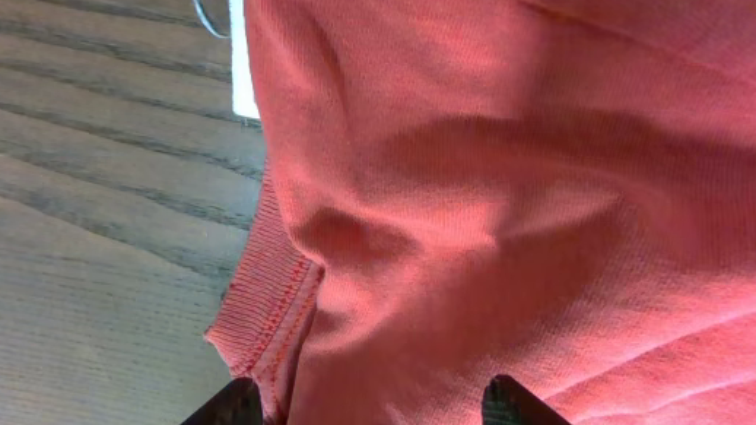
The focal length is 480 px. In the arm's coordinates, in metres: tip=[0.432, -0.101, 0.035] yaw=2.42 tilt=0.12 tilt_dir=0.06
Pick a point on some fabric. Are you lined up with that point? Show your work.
Fabric: pixel (546, 218)
Spot straight below the gripper: (379, 301)
Error right in the image ≈ 0.036 m
Error up in the image ≈ 0.029 m
Image right, in the arm's axes = (cos(yaw), sin(yaw)) = (cos(2.42), sin(2.42)) = (-0.751, 0.661)
Image up, in the arm's axes = (-sin(yaw), cos(yaw)) = (-0.661, -0.751)
Move = error right × image right + error up × image up = 0.036 × (-0.751, 0.661) + 0.029 × (-0.661, -0.751) = (-0.046, 0.002) m
Target = tip + move = (0.432, -0.101) + (-0.046, 0.002) = (0.386, -0.099) m
Distance to move = √((-0.046)² + 0.002²) = 0.046 m
Lined up (within 0.02 m)? 0.046 ≥ 0.02, so no
